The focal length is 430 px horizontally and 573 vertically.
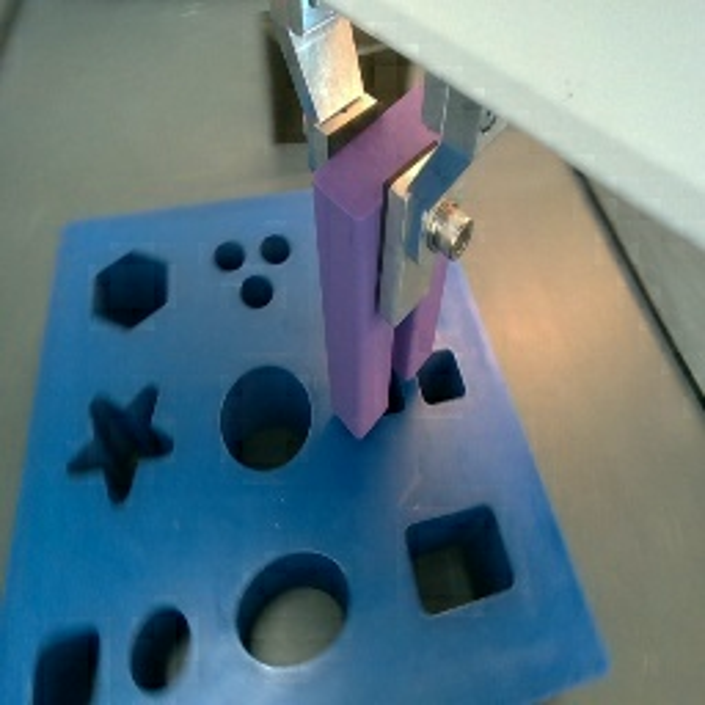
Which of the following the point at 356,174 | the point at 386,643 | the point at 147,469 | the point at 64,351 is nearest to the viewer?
the point at 356,174

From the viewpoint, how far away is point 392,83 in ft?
1.184

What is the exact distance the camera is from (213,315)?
0.756 ft

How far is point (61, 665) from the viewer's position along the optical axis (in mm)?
167

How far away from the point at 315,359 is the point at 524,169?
0.270 metres

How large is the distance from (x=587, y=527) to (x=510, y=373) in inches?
3.25

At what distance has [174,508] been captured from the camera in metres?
0.185

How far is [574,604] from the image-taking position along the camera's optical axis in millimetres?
178

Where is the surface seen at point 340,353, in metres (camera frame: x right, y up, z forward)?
(-0.002, 0.001, 0.169)

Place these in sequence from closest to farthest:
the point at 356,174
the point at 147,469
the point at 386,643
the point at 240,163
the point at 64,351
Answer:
the point at 356,174 → the point at 386,643 → the point at 147,469 → the point at 64,351 → the point at 240,163

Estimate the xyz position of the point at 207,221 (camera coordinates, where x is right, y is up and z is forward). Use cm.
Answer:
(-8.2, 6.1, 26.0)

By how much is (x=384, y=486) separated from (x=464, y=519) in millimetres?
40

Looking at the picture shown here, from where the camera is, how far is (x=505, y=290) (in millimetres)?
318

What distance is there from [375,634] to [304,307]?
0.128 meters

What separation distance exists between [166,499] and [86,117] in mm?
316

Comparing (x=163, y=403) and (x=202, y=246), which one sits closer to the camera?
(x=163, y=403)

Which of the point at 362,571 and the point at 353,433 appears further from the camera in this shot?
the point at 353,433

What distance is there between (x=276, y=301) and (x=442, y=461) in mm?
108

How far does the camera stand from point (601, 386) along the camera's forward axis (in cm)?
28.6

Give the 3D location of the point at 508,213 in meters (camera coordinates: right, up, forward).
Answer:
(0.136, 0.088, 0.356)

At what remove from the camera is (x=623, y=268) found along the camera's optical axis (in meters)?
0.336

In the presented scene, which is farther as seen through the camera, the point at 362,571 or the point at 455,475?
the point at 455,475

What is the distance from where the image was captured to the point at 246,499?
0.189 metres
